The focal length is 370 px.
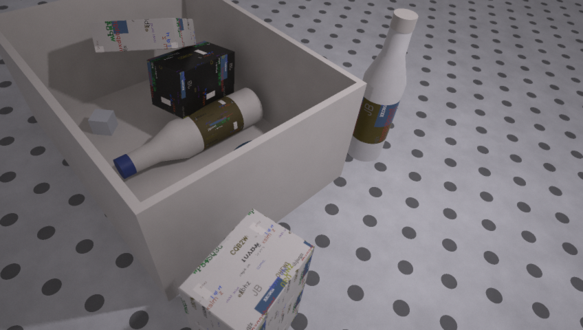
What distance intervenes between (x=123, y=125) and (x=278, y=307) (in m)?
0.442

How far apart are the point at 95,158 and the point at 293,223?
0.866 feet

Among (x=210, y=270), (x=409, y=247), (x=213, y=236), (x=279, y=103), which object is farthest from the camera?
(x=279, y=103)

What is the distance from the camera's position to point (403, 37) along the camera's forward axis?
0.455 m

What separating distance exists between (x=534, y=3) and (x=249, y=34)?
1.027 metres

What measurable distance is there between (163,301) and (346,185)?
294 millimetres

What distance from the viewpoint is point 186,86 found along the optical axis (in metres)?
0.510

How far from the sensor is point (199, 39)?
26.60 inches

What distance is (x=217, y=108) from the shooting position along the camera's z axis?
21.91 inches

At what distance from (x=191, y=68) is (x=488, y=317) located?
492mm

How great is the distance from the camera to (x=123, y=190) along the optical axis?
307 mm

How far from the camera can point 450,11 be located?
1.030 m

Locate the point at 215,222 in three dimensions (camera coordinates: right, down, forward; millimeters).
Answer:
(-80, 60, 387)

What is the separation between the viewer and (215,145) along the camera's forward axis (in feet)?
1.927

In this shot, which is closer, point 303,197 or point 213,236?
point 213,236

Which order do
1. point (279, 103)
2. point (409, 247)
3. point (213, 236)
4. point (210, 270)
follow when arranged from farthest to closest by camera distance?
point (279, 103)
point (409, 247)
point (213, 236)
point (210, 270)

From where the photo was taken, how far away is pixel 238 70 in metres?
0.629

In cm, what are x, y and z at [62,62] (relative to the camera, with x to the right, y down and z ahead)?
(-35.2, -15.8, 56.4)

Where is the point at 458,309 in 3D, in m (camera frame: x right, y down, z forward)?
(0.201, 0.173, 0.441)

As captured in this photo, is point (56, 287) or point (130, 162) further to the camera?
point (130, 162)

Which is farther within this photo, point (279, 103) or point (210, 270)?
point (279, 103)

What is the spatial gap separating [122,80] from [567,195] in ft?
2.523

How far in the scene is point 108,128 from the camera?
57.1 centimetres
